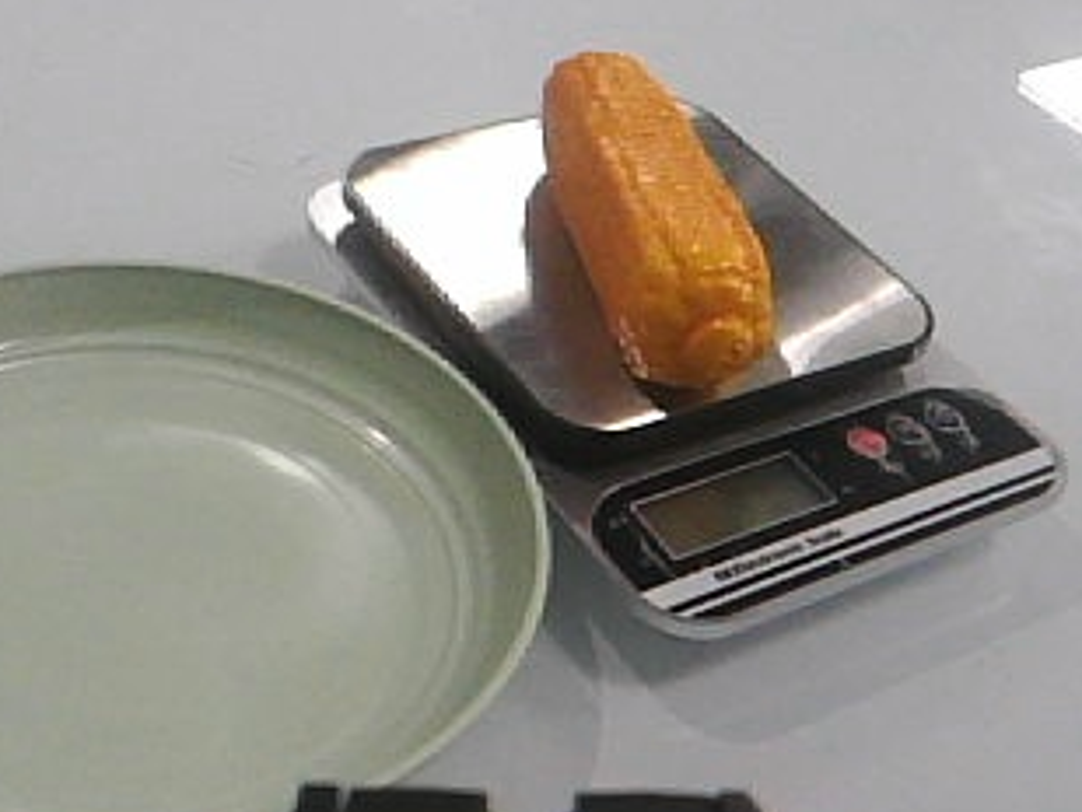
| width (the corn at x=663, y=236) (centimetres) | 4 |
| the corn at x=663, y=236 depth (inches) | 17 |
